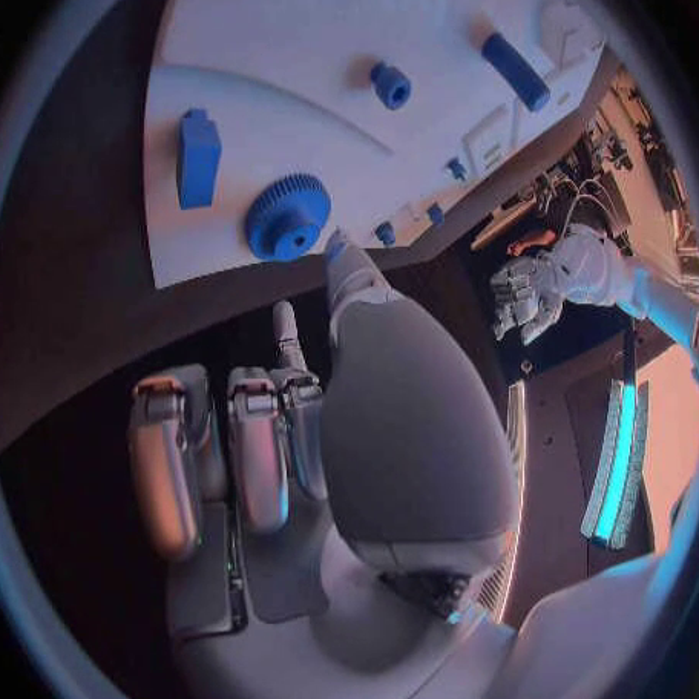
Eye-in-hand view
**Tell me if the small blue block @ (198, 155) is beyond 1.8 cm from the camera. (Y/N)**
Y

**distance from camera to pixel (316, 164)? Reply in plain English.**
Relative to the camera, pixel (316, 164) sits at a depth of 10.7 cm.

**Which is closer to where the photo was taken from, pixel (397, 178) or pixel (177, 250)? Reply in plain English.**
In the comparison between pixel (397, 178) and pixel (177, 250), the closer to the camera is pixel (177, 250).

**Depth reading at pixel (428, 152)? Reply in plain English.**
The distance between the camera and pixel (428, 152) comes out to 14.5 cm.

**Tell me how far into the scene pixel (267, 246) sits, measured from the camera. Reply in plain English.**
The camera is separated from pixel (267, 246) by 12.4 cm.

